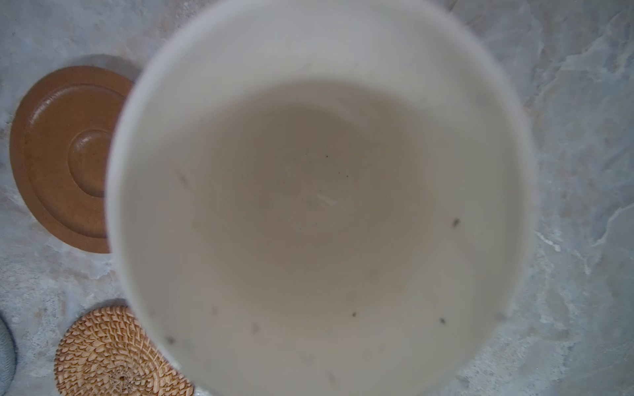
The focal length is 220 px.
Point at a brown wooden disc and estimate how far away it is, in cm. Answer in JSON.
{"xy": [67, 114], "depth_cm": 14.1}
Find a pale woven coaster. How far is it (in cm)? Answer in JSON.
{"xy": [109, 360], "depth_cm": 17.1}
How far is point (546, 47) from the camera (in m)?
0.134
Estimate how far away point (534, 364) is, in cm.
16.3
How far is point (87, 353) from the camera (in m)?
0.170
